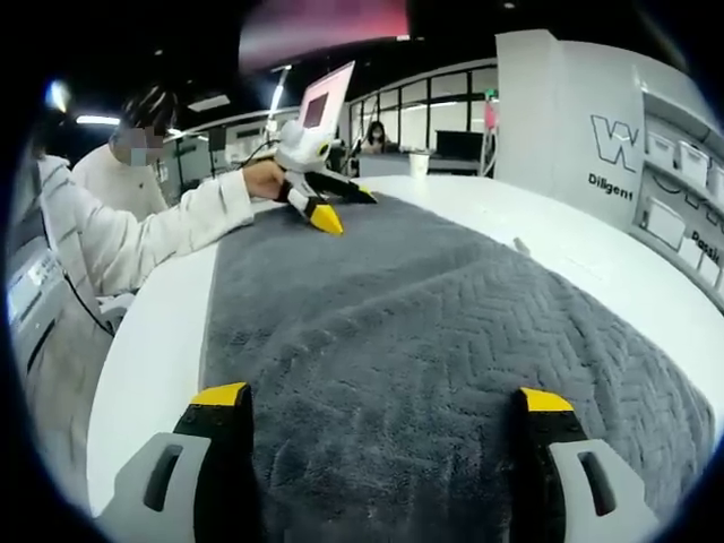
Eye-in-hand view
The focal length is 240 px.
Operator: How far would I have to move to get from pixel (413, 407) to pixel (298, 405) in a straight line?
1: 0.060 m
2: 0.033 m
Robot: 1: 0.060 m
Operator: What distance is pixel (298, 405) from the camera at?
1: 0.212 m
2: 0.412 m
3: 0.109 m
4: 0.056 m
Robot: 3: 0.109 m
Operator: Work out how far pixel (292, 391) is from the camera's viewpoint.
1: 0.189 m
2: 0.117 m
Robot: 2: 0.117 m
Operator: Kindly provide the distance between pixel (468, 122) and pixel (358, 450).
1: 2.048 m
2: 4.294 m
Robot: 2: 4.294 m
Operator: Which is the closer of the two, pixel (358, 450) or pixel (220, 259)?
1: pixel (220, 259)
2: pixel (358, 450)
Robot: 2: pixel (358, 450)
Operator: From the camera, how far is pixel (472, 144)?
1: 2.086 m
2: 2.927 m
3: 1.487 m
Robot: 2: 2.927 m
